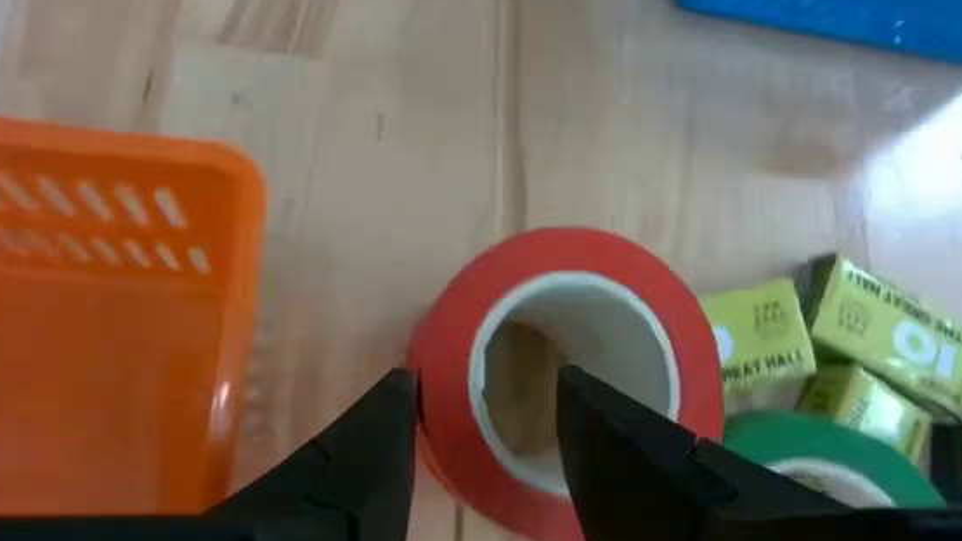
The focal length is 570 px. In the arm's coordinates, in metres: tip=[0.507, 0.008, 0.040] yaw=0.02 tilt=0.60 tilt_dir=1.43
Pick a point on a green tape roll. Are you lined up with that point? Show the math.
Green tape roll: pixel (829, 451)
Going straight down, the gripper lands at: (500, 401)
Gap right in the picture ≈ 0.088 m
Gap up in the picture ≈ -0.010 m
Picture right, in the arm's axes = (cos(yaw), sin(yaw)) = (cos(0.02), sin(0.02)) = (1.000, 0.020)
Picture up, in the arm's axes = (-sin(yaw), cos(yaw)) = (-0.020, 1.000)
Move = gap right × picture right + gap up × picture up = 0.088 × (1.000, 0.020) + (-0.010) × (-0.020, 1.000) = (0.088, -0.008) m
Goal = tip + move = (0.507, 0.008) + (0.088, -0.008) = (0.595, 0.000) m
Distance to move = √(0.088² + (-0.008)²) = 0.088 m
Lined up (within 0.02 m)? 0.088 ≥ 0.02, so no
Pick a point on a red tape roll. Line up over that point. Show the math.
Red tape roll: pixel (482, 292)
Going straight down, the gripper lands at: (500, 401)
Gap right in the picture ≈ -0.005 m
Gap up in the picture ≈ 0.020 m
Picture right, in the arm's axes = (cos(yaw), sin(yaw)) = (cos(0.02), sin(0.02)) = (1.000, 0.020)
Picture up, in the arm's axes = (-sin(yaw), cos(yaw)) = (-0.020, 1.000)
Move = gap right × picture right + gap up × picture up = -0.005 × (1.000, 0.020) + 0.020 × (-0.020, 1.000) = (-0.005, 0.020) m
Goal = tip + move = (0.507, 0.008) + (-0.005, 0.020) = (0.502, 0.028) m
Distance to move = √((-0.005)² + 0.020²) = 0.021 m
Lined up before moving (within 0.02 m)? 0.021 ≥ 0.02, so no
